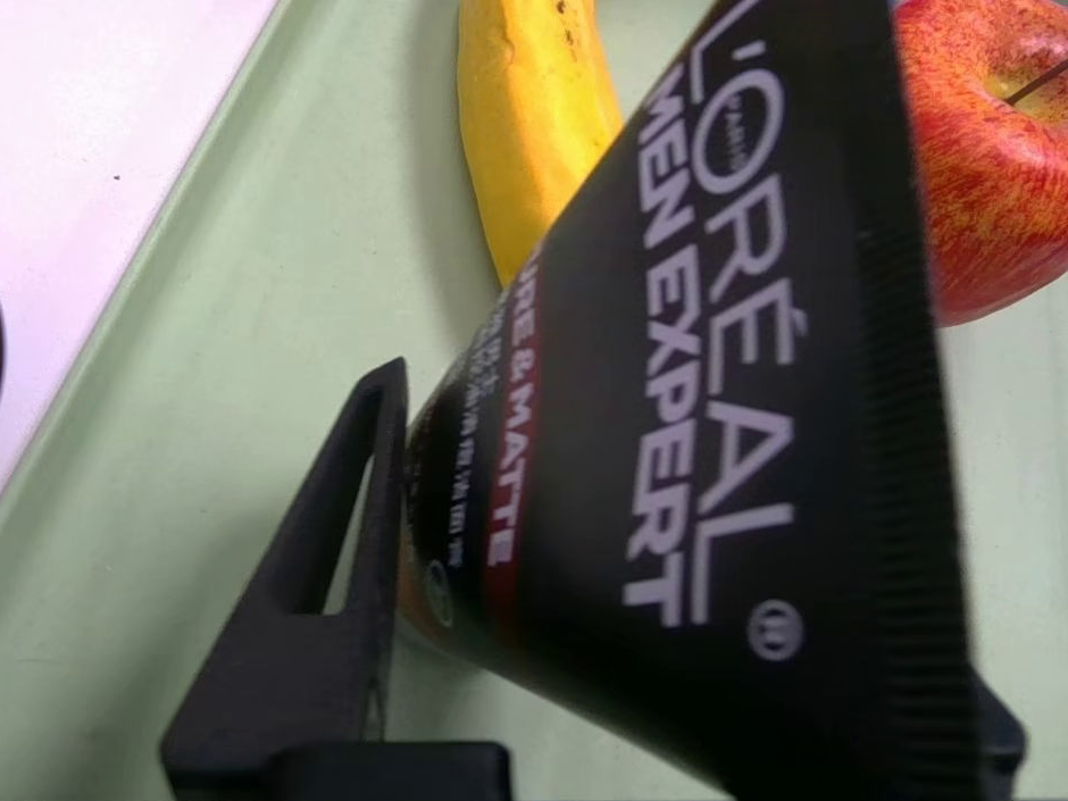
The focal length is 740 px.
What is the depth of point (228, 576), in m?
0.15
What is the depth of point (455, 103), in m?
0.21
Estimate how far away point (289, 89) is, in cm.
20.0
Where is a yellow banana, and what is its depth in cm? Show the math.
Position in the image: (534, 83)
Opposite edges: (463, 147), (619, 110)
Size in the image = sqrt((619 - 463)**2 + (147 - 110)**2) = 160 px
Actual size ~ 4.0 cm
Depth = focal length * actual size / size in the image = 740 * 4.0 / 160 = 18.5 cm
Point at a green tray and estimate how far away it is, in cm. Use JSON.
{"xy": [311, 270], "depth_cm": 18.2}
